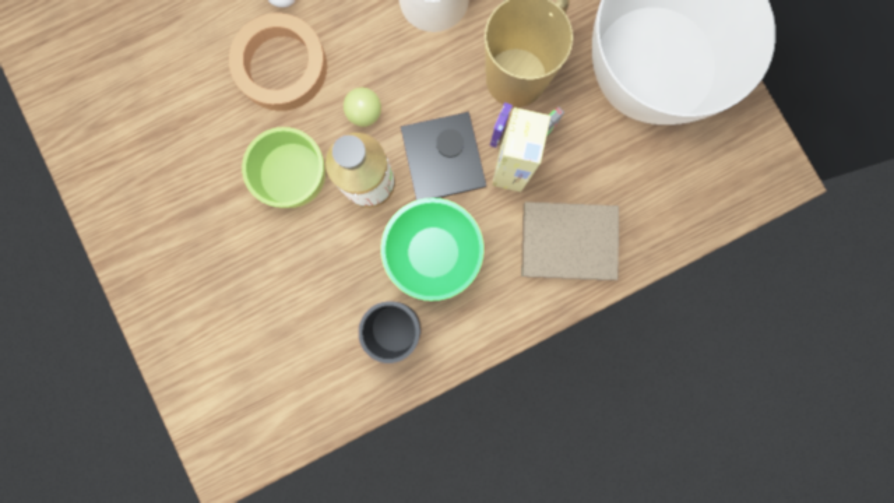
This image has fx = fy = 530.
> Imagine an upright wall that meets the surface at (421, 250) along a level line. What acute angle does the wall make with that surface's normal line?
0°.
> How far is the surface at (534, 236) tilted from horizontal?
0°.
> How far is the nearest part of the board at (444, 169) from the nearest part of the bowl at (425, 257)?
19 millimetres.
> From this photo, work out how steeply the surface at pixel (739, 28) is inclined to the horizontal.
75°.
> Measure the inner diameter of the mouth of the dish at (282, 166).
81 millimetres.
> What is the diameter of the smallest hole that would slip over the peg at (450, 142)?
32 millimetres.
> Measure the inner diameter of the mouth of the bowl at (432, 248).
101 millimetres.
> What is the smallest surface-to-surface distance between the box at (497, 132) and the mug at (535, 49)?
16 millimetres.
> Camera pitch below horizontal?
85°.
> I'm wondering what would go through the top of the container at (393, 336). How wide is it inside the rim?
54 millimetres.
